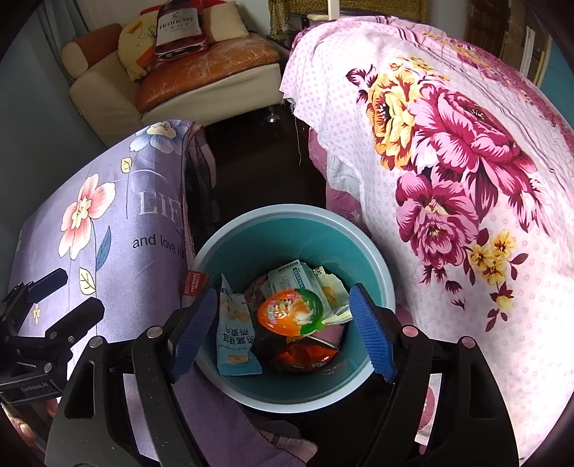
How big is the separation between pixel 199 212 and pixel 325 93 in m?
0.428

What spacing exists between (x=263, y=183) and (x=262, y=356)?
0.756 meters

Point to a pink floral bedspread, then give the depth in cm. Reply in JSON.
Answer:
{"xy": [448, 144], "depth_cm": 16.0}

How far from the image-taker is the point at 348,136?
1.091ft

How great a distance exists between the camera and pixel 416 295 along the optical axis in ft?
0.792

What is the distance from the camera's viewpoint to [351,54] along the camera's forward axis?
0.252m

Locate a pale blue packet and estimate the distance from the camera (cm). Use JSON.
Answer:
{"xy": [235, 334], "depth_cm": 25.2}

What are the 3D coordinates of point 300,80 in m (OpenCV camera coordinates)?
(0.035, -0.309, 0.379)

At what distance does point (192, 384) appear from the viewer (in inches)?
6.36

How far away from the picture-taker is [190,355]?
0.076m

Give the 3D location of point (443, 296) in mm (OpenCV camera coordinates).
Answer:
(186, 77, 199)

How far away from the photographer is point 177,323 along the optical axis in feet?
0.261

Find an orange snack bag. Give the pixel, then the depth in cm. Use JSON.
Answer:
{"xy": [305, 356], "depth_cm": 27.3}

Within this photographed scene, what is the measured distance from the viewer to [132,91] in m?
0.677

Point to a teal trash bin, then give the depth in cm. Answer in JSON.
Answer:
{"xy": [373, 259], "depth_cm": 22.4}

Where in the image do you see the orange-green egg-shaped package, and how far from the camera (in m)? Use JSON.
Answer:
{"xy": [292, 313], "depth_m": 0.268}

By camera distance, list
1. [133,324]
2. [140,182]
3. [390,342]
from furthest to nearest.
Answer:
[140,182], [133,324], [390,342]

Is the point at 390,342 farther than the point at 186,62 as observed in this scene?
No

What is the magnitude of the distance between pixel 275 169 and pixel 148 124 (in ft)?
2.014

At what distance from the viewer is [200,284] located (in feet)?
0.813

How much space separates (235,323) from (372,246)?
0.635 feet

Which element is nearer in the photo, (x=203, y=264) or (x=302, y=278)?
(x=203, y=264)
